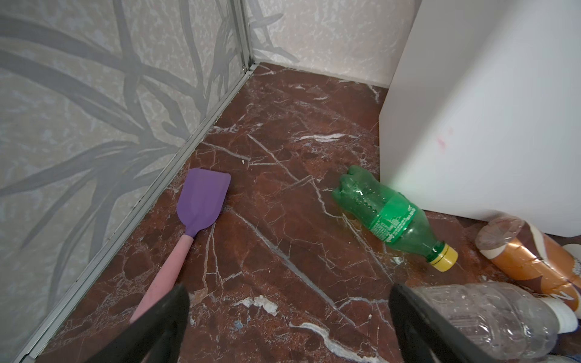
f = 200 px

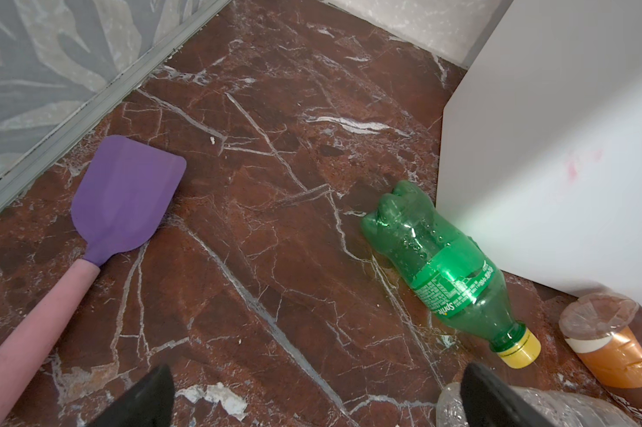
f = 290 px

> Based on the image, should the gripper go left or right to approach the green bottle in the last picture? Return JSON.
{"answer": "right"}
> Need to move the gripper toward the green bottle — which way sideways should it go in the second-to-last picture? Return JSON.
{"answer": "right"}
